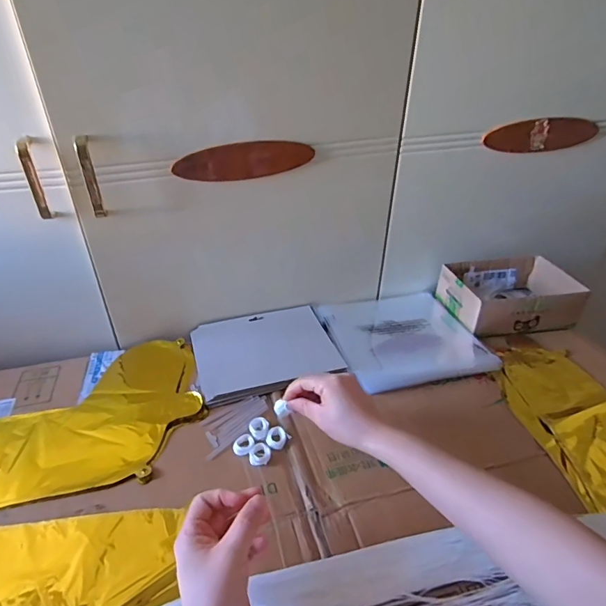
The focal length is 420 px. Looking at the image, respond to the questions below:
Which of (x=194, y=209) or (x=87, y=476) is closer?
(x=87, y=476)

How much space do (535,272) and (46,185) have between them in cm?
80.7

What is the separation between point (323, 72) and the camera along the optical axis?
23.95 inches

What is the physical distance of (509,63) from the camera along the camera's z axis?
68.2 centimetres

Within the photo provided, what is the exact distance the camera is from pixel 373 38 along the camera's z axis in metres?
0.56

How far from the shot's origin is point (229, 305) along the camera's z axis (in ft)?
2.37

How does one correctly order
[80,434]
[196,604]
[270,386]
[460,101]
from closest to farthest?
[196,604] → [80,434] → [270,386] → [460,101]

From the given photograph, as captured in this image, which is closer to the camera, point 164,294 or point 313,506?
point 313,506

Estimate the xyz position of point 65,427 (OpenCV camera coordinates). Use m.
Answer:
(-0.305, 0.159, 0.518)

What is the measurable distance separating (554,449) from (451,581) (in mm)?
227

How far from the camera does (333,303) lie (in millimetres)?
755

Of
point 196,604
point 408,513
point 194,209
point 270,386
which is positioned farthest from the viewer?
point 194,209

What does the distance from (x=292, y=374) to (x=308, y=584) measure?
10.55 inches

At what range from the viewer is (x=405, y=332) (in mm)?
699

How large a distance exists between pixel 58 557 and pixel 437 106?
833mm

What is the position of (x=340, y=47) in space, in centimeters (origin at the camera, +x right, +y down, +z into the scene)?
(4.9, -35.2, 58.5)

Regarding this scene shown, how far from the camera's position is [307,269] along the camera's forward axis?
727mm

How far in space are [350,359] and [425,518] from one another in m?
0.24

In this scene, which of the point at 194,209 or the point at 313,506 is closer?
the point at 313,506

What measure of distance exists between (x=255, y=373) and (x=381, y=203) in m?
0.33

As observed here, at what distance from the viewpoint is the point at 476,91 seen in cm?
72.3

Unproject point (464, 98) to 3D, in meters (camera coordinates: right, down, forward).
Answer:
(0.269, -0.345, 0.733)

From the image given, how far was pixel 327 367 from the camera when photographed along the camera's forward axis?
61.9 cm
